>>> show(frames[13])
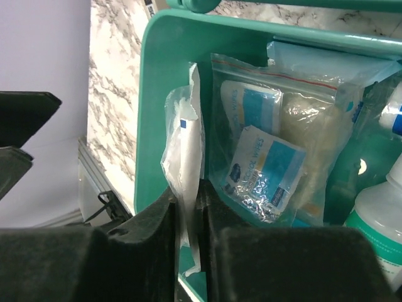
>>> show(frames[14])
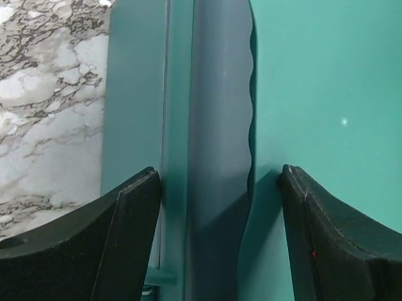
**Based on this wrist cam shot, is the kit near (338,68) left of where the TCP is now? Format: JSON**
{"estimate": false}

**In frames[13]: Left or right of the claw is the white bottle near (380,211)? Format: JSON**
{"estimate": "right"}

